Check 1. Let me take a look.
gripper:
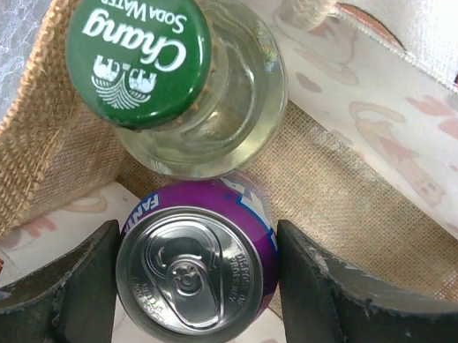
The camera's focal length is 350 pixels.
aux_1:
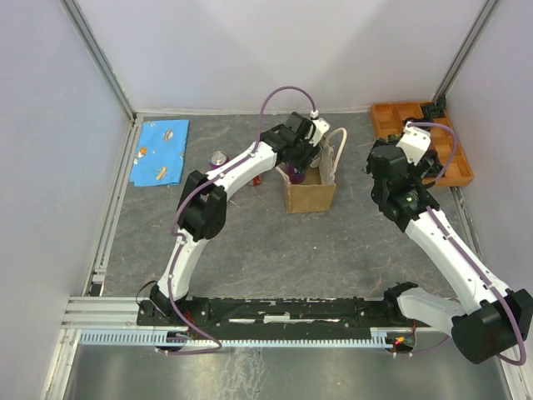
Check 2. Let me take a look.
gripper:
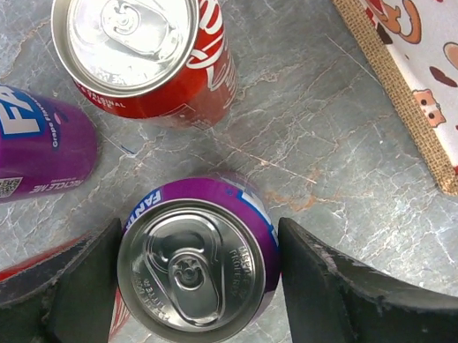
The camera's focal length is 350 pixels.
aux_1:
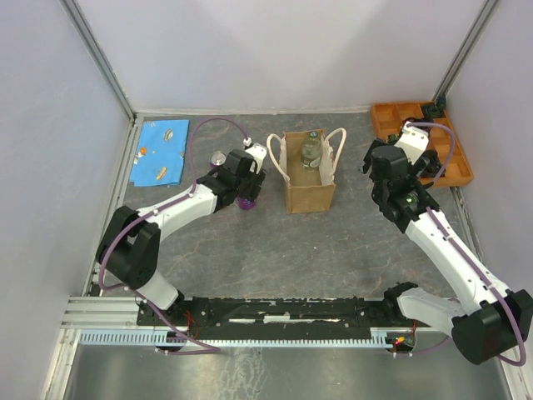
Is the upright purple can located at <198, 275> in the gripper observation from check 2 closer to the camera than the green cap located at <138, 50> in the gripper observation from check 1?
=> No.
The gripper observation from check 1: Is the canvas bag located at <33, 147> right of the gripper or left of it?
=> Left.
